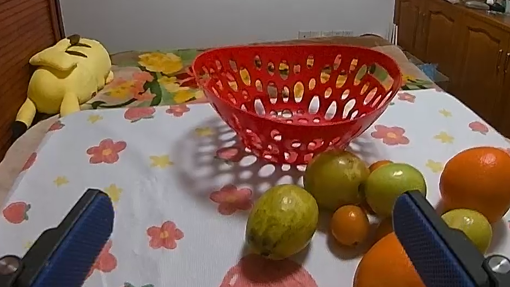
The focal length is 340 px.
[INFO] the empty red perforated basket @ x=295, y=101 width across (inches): 7.0
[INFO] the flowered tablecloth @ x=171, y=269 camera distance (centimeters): 24.7
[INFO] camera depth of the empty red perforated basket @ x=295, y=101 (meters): 0.490
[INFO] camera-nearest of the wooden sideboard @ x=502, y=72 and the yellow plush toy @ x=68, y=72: yellow plush toy
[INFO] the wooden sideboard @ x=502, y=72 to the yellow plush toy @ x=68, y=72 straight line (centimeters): 183.0
